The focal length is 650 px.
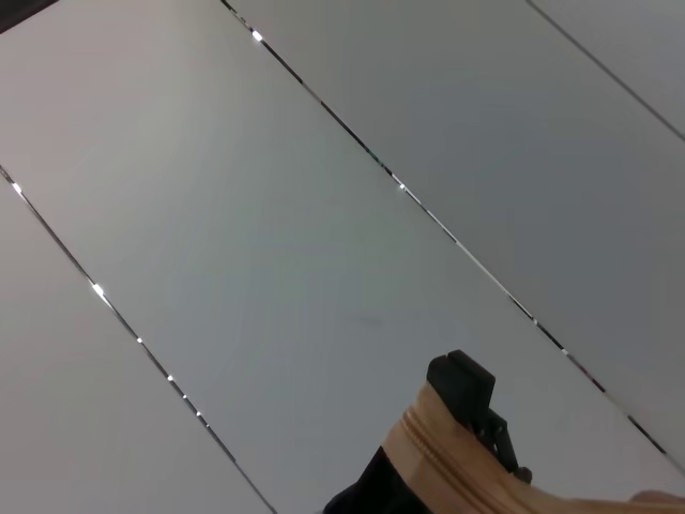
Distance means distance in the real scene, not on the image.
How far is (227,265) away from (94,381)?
213 millimetres

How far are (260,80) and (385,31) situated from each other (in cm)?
19.4

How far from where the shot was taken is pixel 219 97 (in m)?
0.933

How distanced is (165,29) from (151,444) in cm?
58.9

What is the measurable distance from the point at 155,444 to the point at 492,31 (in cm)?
67.0

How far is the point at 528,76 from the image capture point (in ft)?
2.725

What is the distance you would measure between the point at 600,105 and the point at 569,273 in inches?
8.43

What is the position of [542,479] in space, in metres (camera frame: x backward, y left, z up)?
(-0.793, -0.233, -0.268)

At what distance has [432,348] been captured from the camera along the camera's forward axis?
83.6cm

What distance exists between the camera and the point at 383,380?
0.818 m

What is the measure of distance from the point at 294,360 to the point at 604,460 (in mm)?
402

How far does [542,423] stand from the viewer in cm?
81.6

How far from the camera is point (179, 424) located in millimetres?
784

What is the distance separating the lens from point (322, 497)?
76.8 cm

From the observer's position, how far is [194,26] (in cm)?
96.6

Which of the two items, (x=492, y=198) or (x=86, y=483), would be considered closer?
(x=86, y=483)

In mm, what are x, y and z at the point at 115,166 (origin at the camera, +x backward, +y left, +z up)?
(-887, 319, 125)

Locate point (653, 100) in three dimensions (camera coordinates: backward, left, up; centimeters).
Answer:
(-84.8, -39.3, 20.5)

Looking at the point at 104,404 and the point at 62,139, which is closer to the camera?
the point at 104,404

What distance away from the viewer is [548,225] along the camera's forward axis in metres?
0.838

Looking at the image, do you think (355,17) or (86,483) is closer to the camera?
(86,483)
